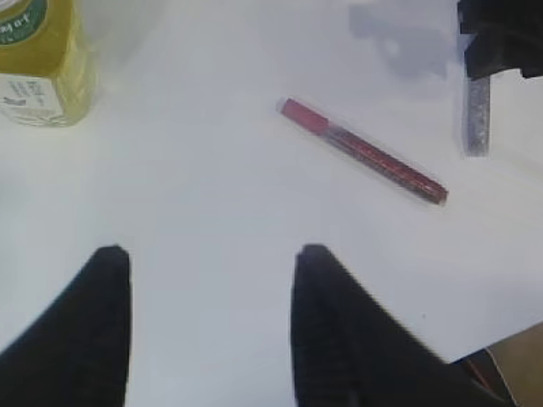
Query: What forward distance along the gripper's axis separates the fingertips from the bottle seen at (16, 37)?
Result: 21.2 cm
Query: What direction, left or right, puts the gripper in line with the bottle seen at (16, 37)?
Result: left
